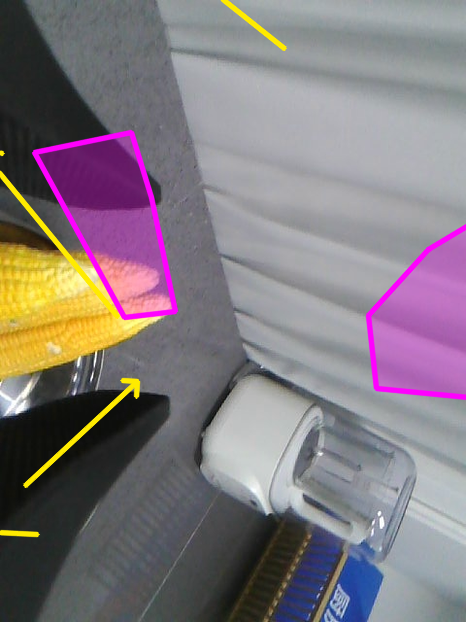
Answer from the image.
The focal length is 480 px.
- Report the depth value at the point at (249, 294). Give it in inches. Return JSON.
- {"answer_in": 31.1}
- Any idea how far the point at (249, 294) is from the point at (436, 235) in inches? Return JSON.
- {"answer_in": 13.6}
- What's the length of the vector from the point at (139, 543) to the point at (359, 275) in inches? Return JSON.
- {"answer_in": 23.2}
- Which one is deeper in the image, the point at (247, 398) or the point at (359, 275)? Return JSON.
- {"answer": "point at (247, 398)"}
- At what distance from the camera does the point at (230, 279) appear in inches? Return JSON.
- {"answer_in": 31.0}
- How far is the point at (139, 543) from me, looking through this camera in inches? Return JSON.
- {"answer_in": 32.2}
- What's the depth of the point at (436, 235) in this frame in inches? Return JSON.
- {"answer_in": 20.4}
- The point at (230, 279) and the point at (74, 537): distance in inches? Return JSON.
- {"answer_in": 28.1}
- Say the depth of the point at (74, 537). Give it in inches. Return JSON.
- {"answer_in": 3.1}
